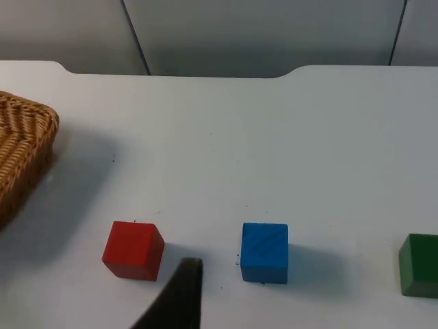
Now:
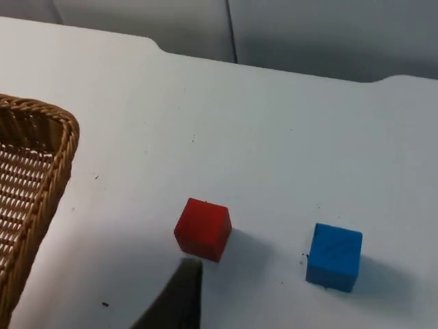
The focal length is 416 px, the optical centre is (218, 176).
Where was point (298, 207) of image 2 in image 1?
[227, 209]
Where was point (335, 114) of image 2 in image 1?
[249, 112]
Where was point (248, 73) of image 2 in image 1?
[161, 83]
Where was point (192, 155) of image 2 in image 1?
[115, 175]
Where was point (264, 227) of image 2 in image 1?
[197, 235]
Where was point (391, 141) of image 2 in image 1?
[305, 130]
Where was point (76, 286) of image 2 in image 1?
out of view
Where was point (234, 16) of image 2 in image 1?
[136, 28]
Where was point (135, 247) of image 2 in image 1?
[67, 282]
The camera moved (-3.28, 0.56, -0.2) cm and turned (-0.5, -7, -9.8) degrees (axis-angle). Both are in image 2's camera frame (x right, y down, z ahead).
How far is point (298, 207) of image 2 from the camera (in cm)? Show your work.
Same point in image 1: (227, 209)
Lens distortion: small
With the camera's turn undone = (227, 209) rotated by (0.5, 7, 9.8) degrees = (272, 211)
Disparity in x = 272 - 298 = -26 px
Pixels from centre = 272 - 218 = 54 px
Depth = (focal length * move right - pixels from centre * move ahead) / disparity = (416 * (-3.28) - 54 * (-0.2)) / (-26) = (-1364.48 - (-10.8)) / (-26) = -1353.68 / (-26) = 52.1 cm
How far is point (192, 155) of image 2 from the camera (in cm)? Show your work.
Same point in image 1: (115, 175)
Lens distortion: small
With the camera's turn undone = (115, 175) rotated by (0.5, 7, 9.8) degrees = (169, 159)
Disparity in x = 169 - 192 = -23 px
Pixels from centre = 169 - 218 = -49 px
Depth = (focal length * move right - pixels from centre * move ahead) / disparity = (416 * (-3.28) - (-49) * (-0.2)) / (-23) = (-1364.48 - 9.8) / (-23) = -1374.28 / (-23) = 59.8 cm
